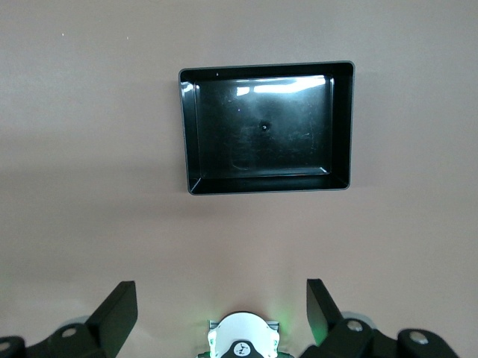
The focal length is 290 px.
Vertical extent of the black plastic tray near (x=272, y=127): 6.3 cm
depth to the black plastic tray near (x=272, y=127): 64.0 cm
